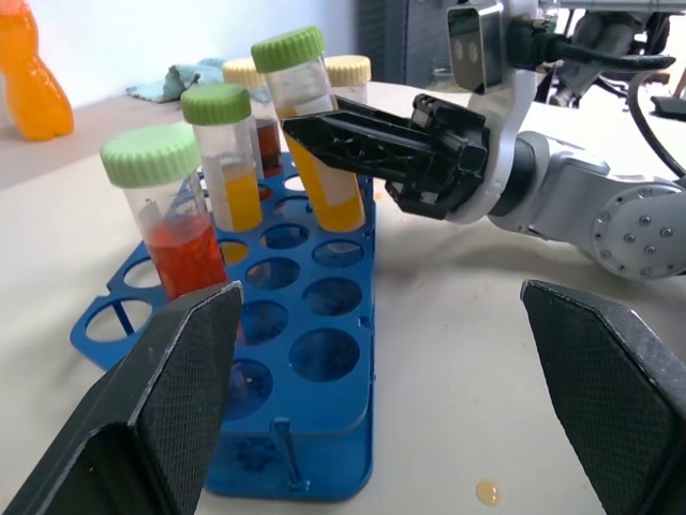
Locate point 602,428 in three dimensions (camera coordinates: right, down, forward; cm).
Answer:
(4.4, 2.9, 7.1)

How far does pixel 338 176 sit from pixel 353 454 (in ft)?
0.442

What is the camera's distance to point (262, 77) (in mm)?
263

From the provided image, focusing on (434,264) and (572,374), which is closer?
(572,374)

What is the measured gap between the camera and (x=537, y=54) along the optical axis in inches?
7.24

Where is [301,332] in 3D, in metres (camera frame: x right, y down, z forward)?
(-0.017, 0.030, 0.175)

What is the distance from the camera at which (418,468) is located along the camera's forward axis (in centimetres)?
17.0

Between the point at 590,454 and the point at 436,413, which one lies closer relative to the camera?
the point at 590,454

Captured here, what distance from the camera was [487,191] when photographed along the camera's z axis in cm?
22.3

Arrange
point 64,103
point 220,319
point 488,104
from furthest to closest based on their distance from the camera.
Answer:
point 64,103 > point 488,104 > point 220,319

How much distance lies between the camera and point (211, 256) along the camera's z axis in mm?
181

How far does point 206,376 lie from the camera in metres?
0.077

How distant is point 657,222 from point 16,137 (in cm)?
66.9

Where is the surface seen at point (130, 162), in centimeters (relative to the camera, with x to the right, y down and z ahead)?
(-7.4, -3.4, 14.5)

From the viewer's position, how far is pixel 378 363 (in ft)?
0.709

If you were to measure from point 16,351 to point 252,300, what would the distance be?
0.145m

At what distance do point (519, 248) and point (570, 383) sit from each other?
0.755 ft

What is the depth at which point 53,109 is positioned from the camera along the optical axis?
0.509 metres

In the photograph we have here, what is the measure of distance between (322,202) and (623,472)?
188 millimetres

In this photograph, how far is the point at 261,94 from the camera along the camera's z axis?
0.882ft

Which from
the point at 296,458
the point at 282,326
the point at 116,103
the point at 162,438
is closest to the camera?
the point at 162,438

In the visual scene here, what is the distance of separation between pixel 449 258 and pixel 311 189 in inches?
4.41

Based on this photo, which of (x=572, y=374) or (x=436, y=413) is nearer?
(x=572, y=374)
